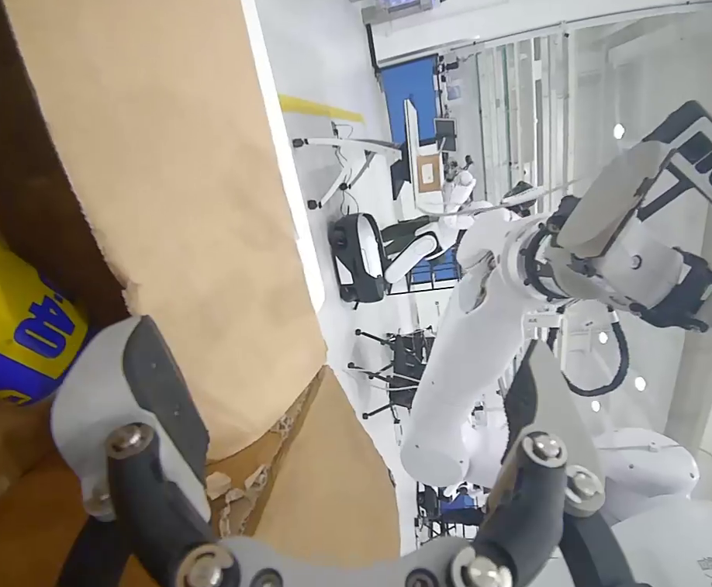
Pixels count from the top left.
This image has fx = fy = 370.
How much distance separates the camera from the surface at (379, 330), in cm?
394.0
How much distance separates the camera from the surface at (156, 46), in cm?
15.0
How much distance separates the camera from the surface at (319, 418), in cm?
22.7
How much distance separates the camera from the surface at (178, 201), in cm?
15.6
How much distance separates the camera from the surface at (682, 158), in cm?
24.3
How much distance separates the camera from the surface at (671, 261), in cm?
22.2
